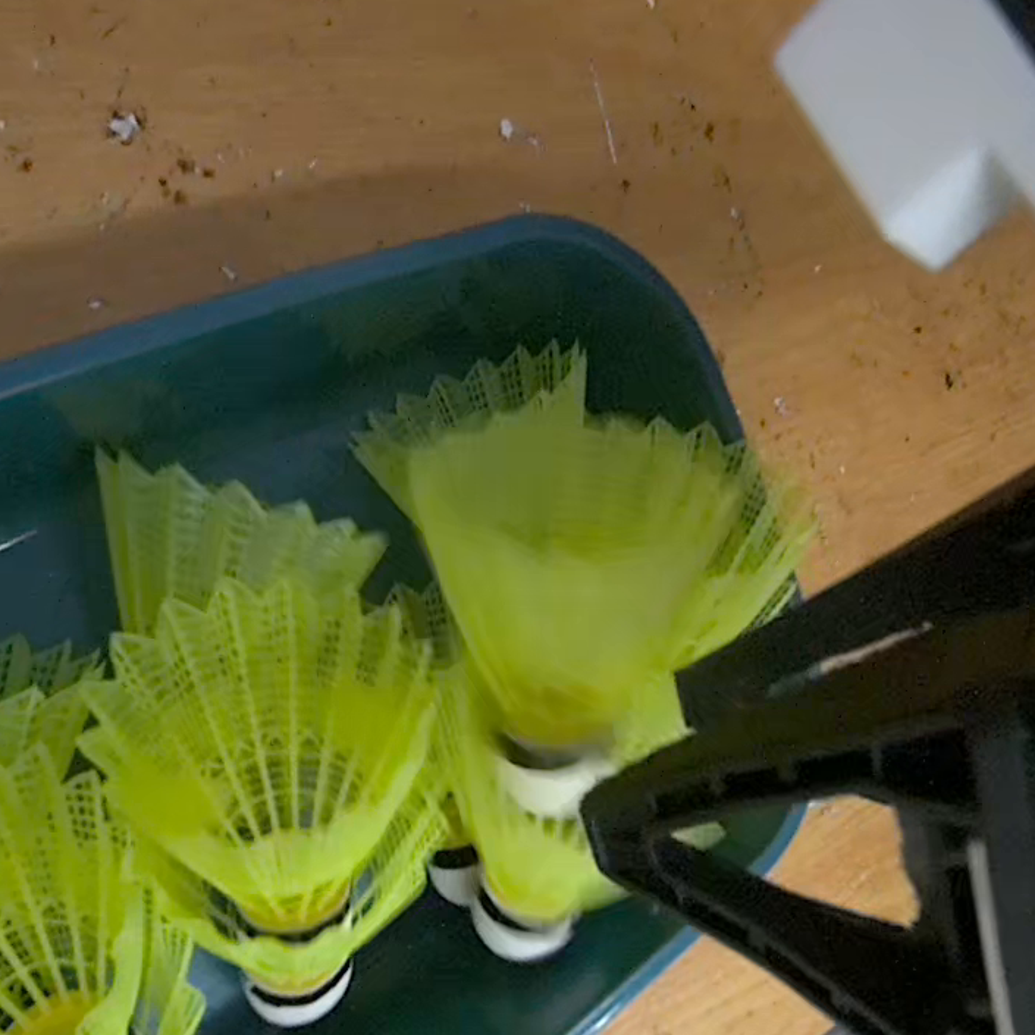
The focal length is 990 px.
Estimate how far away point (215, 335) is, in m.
0.195
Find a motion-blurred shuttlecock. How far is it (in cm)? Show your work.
Location: (259, 739)
Edges: (208, 601), (373, 934)
Size in pixels = √((373 - 208)² + (934 - 601)²) = 372 px
True size ≈ 7.0 cm
Distance = focal length × true size / size in pixels = 990 × 7.0 / 372 = 18.6 cm
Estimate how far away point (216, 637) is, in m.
0.198
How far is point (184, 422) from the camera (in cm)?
22.8
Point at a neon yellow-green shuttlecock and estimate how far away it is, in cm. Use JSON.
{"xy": [190, 530], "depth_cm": 20.2}
